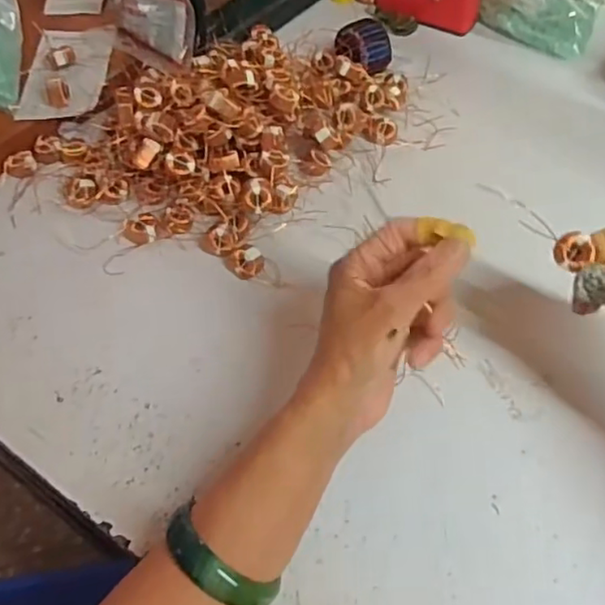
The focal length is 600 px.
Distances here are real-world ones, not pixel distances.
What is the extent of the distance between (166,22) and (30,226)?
0.23 meters

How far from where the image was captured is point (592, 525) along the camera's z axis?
14.24 inches

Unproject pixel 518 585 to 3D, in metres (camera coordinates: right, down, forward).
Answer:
(0.125, 0.164, 0.340)

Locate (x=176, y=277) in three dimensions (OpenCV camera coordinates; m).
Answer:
(-0.099, -0.019, 0.482)

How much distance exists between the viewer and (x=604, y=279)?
1.091ft

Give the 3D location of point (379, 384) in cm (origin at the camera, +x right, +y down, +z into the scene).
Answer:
(4.2, 4.5, 32.4)

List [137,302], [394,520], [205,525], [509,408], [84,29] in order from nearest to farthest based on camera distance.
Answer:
[205,525] < [394,520] < [509,408] < [137,302] < [84,29]

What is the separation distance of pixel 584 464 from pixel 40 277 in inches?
16.58

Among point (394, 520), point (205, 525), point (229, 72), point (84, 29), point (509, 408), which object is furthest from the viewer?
point (84, 29)

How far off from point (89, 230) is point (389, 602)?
36.6 centimetres

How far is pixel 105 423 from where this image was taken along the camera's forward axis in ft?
1.33

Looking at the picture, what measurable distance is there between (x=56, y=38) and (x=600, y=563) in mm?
674

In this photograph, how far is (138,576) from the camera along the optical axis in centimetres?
30.7

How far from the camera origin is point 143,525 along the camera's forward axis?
0.37m

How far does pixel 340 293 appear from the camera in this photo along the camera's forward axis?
336 millimetres

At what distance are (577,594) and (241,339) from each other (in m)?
0.27

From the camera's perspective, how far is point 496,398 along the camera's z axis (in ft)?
1.35

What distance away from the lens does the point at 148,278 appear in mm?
483

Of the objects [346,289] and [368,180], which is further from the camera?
[368,180]

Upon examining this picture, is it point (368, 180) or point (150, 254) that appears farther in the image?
point (368, 180)

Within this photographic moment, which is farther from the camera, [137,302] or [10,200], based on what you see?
[10,200]

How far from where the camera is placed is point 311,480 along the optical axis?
0.32m

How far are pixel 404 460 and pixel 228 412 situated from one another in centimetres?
12.4
